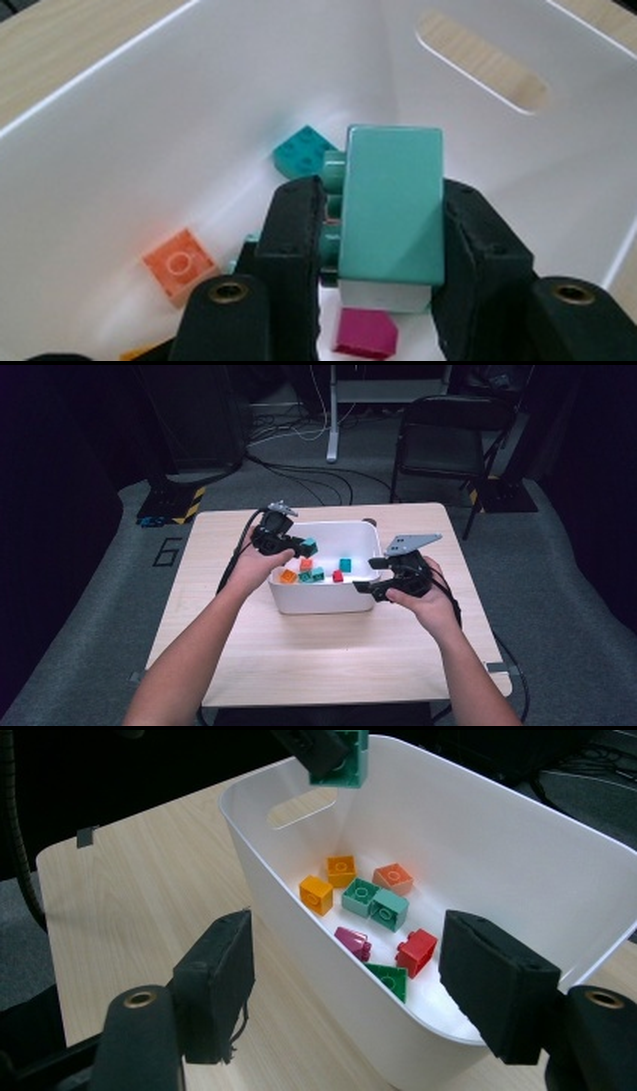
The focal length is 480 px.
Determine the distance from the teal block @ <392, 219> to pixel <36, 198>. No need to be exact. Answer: Around 0.15 meters.
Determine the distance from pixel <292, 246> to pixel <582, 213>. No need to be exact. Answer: Around 0.19 meters.
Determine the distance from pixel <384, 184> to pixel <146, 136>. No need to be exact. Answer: Around 0.15 meters.
